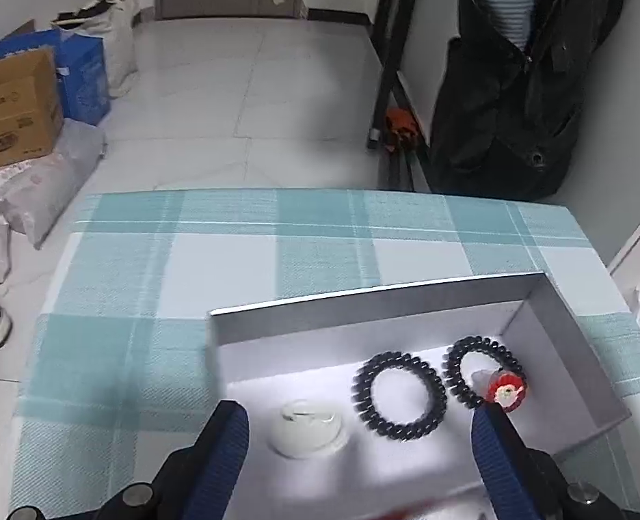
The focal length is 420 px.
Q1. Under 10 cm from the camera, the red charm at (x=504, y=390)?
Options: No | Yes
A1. No

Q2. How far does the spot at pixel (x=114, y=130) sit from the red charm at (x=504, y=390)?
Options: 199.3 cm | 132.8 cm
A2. 132.8 cm

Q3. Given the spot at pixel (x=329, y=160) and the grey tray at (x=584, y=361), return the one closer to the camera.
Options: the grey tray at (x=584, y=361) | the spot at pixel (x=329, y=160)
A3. the grey tray at (x=584, y=361)

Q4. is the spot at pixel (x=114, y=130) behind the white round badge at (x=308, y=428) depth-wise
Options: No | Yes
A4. Yes

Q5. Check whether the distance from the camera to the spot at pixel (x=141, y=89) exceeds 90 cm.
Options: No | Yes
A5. Yes

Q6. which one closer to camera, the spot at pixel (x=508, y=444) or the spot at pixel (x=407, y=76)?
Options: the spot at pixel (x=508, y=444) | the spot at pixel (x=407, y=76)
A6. the spot at pixel (x=508, y=444)

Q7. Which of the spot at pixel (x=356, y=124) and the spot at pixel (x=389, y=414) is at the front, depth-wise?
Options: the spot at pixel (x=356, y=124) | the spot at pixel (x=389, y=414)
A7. the spot at pixel (x=389, y=414)

